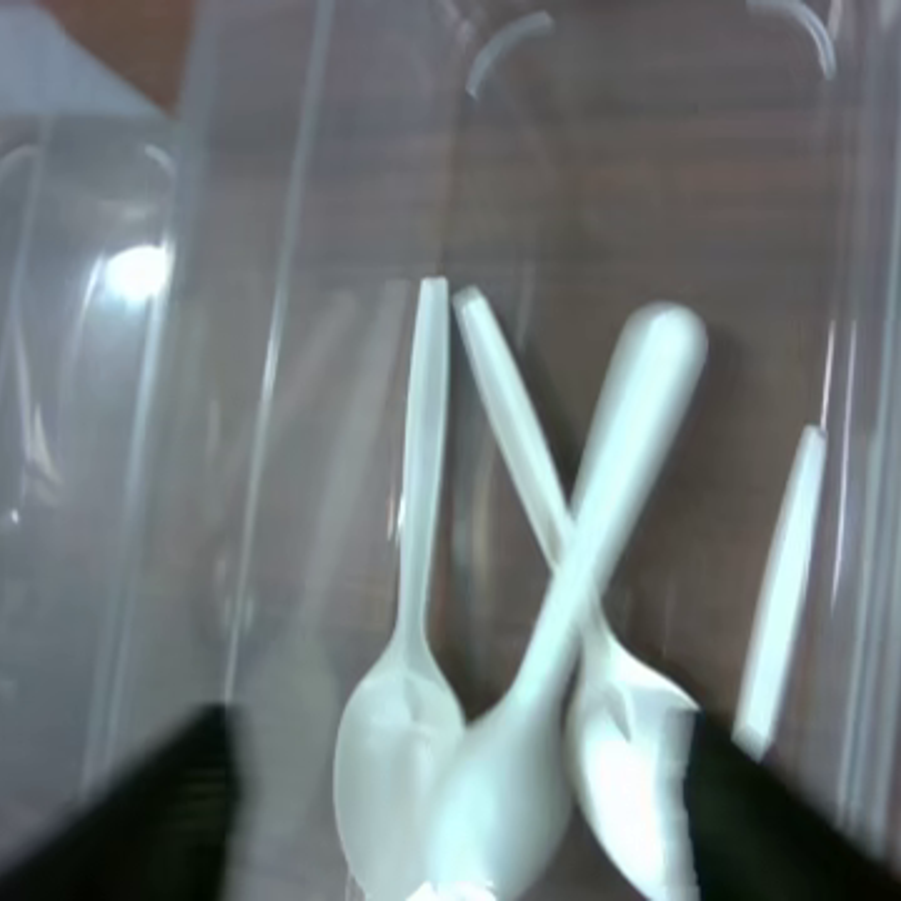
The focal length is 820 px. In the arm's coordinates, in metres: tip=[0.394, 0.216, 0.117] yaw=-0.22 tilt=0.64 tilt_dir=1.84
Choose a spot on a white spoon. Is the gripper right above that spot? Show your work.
White spoon: pixel (401, 727)
Where the gripper would land: (618, 639)
Offset right in the image ~ -0.057 m
Offset up in the image ~ -0.024 m
Image right, in the arm's axes = (cos(yaw), sin(yaw)) = (cos(-0.22), sin(-0.22)) = (0.976, -0.218)
Image up, in the arm's axes = (-sin(yaw), cos(yaw)) = (0.218, 0.976)
Move = offset right * image right + offset up * image up = -0.057 * (0.976, -0.218) + (-0.024) * (0.218, 0.976) = (-0.061, -0.011) m
New position = tip + move = (0.394, 0.216) + (-0.061, -0.011) = (0.333, 0.205) m
Distance to move = sqrt((-0.061)**2 + (-0.011)**2) = 0.062 m
Lined up (within 0.02 m)? 0.062 >= 0.02, so no
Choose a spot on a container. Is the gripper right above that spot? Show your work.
Container: pixel (133, 266)
Where the gripper would land: (618, 639)
Offset right in the image ~ -0.168 m
Offset up in the image ~ 0.121 m
Image right, in the arm's axes = (cos(yaw), sin(yaw)) = (cos(-0.22), sin(-0.22)) = (0.976, -0.218)
Image up, in the arm's axes = (-sin(yaw), cos(yaw)) = (0.218, 0.976)
Move = offset right * image right + offset up * image up = -0.168 * (0.976, -0.218) + 0.121 * (0.218, 0.976) = (-0.138, 0.155) m
New position = tip + move = (0.394, 0.216) + (-0.138, 0.155) = (0.256, 0.371) m
Distance to move = sqrt((-0.138)**2 + 0.155**2) = 0.208 m
Lined up (within 0.02 m)? 0.208 >= 0.02, so no
